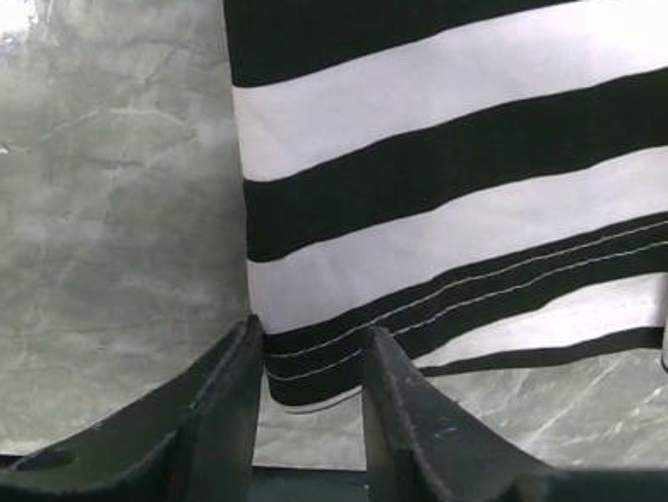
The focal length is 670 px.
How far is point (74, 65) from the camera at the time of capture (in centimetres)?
12.4

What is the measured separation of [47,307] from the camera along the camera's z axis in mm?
147

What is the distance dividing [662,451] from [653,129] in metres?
0.130

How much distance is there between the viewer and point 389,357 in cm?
12.0

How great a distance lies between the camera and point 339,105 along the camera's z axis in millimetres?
131

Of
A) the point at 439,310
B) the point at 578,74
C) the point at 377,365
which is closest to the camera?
the point at 377,365

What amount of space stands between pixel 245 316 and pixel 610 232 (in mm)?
92

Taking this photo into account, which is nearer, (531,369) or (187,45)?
(187,45)

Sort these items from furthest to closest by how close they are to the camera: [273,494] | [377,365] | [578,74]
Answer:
[273,494], [578,74], [377,365]

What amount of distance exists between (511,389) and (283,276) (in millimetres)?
87

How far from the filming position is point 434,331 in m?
0.167

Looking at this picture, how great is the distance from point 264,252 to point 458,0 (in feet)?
0.207

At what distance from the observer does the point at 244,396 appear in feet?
0.385

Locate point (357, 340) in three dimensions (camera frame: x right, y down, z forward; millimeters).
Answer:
(6, 21, 161)

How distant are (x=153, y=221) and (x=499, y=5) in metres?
0.083

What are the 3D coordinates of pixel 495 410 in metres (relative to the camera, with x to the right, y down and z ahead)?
(0.048, 0.047, 0.198)

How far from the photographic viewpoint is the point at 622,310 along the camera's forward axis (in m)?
0.182

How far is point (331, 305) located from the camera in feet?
0.503

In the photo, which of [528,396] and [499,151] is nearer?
[499,151]

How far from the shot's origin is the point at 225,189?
0.143 metres

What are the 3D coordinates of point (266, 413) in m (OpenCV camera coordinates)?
(-0.018, 0.043, 0.178)

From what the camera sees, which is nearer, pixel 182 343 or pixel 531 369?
pixel 182 343

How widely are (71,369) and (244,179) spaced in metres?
0.065
